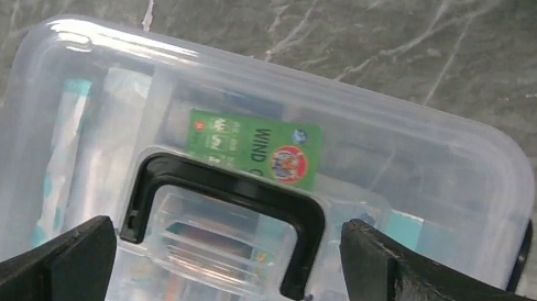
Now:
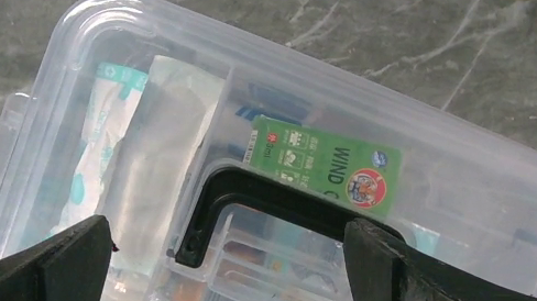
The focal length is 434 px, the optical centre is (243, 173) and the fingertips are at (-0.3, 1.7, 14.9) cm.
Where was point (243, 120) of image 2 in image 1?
[180, 113]
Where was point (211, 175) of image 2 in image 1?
[144, 160]
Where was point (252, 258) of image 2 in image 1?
[189, 234]
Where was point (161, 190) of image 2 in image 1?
[118, 181]
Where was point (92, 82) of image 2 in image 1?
[60, 95]
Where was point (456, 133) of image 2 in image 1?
[384, 109]
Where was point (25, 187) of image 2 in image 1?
[4, 185]
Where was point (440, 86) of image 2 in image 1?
[424, 74]
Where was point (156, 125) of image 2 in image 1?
[110, 126]
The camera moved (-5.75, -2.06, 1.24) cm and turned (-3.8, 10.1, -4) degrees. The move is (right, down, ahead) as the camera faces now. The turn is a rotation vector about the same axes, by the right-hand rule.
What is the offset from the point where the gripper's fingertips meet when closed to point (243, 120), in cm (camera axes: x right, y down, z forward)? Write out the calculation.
Match in image 1: (180, 113)
Lens distortion: small
Without the rotation = (180, 113) rotated by (3.8, -10.1, 4) degrees = (103, 73)
Parallax in x = 103 - 243 = -140 px
Pixels from centre = 103 - 243 = -140 px
Depth = (focal length * move right - pixels from centre * move ahead) / parallax = (434 * (-5.75) - (-140) * 1.24) / (-140) = (-2495.5 - (-173.6)) / (-140) = -2321.9 / (-140) = 16.6 cm
Right of the camera = (x - centre x) * depth / focal length = (243 - 243) * 16.6 / 434 = 0.0 cm
Down from the camera = (y - centre y) * depth / focal length = (120 - 173) * 16.6 / 434 = -2.0 cm
From the fingertips = (right, down, depth) - fingertips = (0.0, -2.0, 16.6) - (-0.3, 1.7, 14.9) = (0.3, -3.7, 1.7) cm
Between the fingers? no
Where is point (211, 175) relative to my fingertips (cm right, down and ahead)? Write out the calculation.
Match in image 1: (144, 160)
Lens distortion: small
Without the rotation = (144, 160) rotated by (3.8, -10.1, 4) degrees = (61, 119)
Parallax in x = 61 - 211 = -150 px
Pixels from centre = 61 - 243 = -182 px
Depth = (focal length * move right - pixels from centre * move ahead) / parallax = (434 * (-5.75) - (-182) * 1.24) / (-150) = (-2495.5 - (-225.68)) / (-150) = -2269.82 / (-150) = 15.1 cm
Right of the camera = (x - centre x) * depth / focal length = (211 - 243) * 15.1 / 434 = -1.1 cm
Down from the camera = (y - centre y) * depth / focal length = (175 - 173) * 15.1 / 434 = 0.1 cm
From the fingertips = (right, down, depth) - fingertips = (-1.1, 0.1, 15.1) - (-0.3, 1.7, 14.9) = (-0.8, -1.6, 0.2) cm
Between the fingers? maybe
